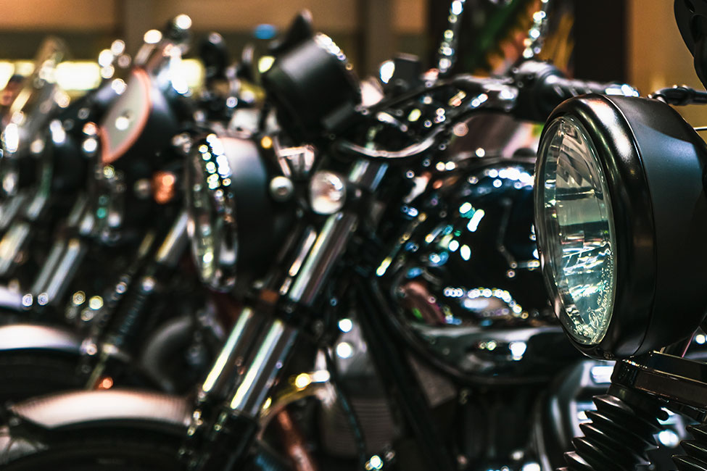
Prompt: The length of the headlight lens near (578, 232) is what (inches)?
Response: 7 in end to end.

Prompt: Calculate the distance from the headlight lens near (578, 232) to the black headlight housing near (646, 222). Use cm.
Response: They're about 10 cm apart.

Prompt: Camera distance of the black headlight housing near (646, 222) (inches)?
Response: It's 42 in away.

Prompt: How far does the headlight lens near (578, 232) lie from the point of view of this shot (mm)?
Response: Depth: 1158 mm.

